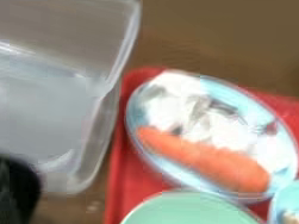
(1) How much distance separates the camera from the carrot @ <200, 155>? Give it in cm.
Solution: 35.1 centimetres
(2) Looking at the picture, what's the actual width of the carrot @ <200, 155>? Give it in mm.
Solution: 28 millimetres
